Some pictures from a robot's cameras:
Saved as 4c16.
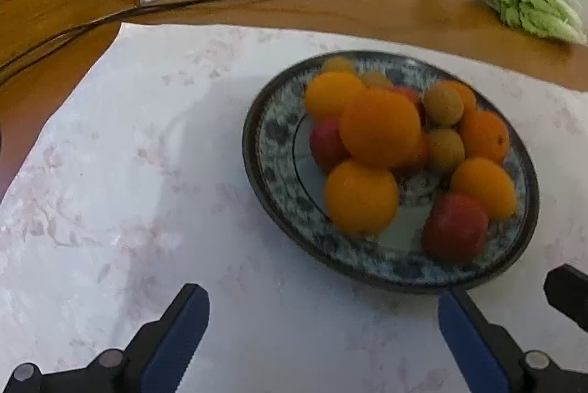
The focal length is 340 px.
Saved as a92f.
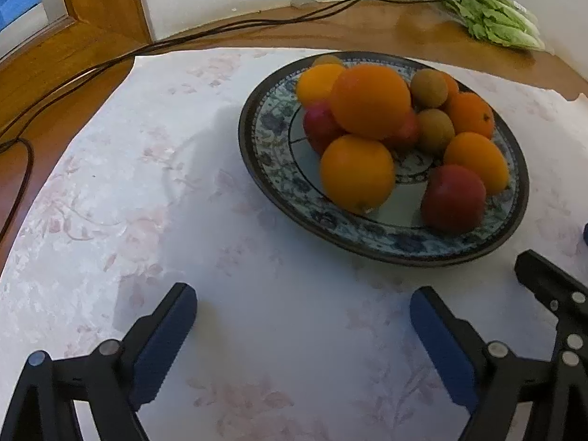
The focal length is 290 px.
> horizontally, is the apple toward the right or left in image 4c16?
right
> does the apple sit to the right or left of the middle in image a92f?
right
